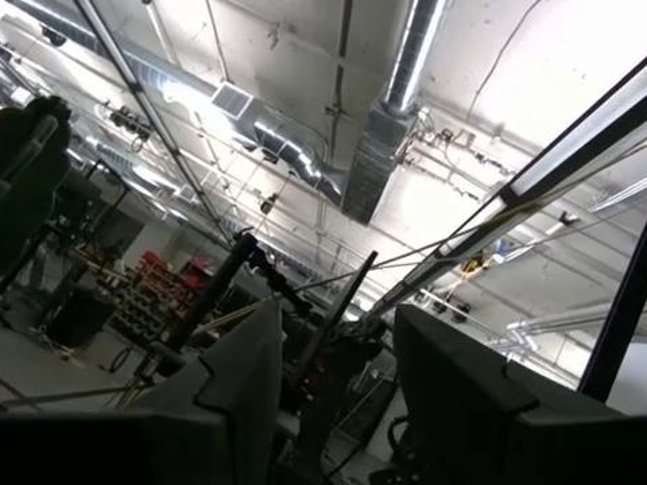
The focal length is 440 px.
further back: the spot at pixel x=251, y=426 or the spot at pixel x=604, y=182 - The spot at pixel x=604, y=182.
depth to the spot at pixel x=367, y=330 - 0.8 m.
the spot at pixel x=270, y=212 z-depth - 5.1 m.
the spot at pixel x=112, y=237 vs the spot at pixel x=445, y=384 closest - The spot at pixel x=445, y=384.
the spot at pixel x=55, y=324 depth (from camera) - 3.4 m.
est. distance the spot at pixel x=367, y=330 to the spot at pixel x=604, y=182 - 2.4 m.
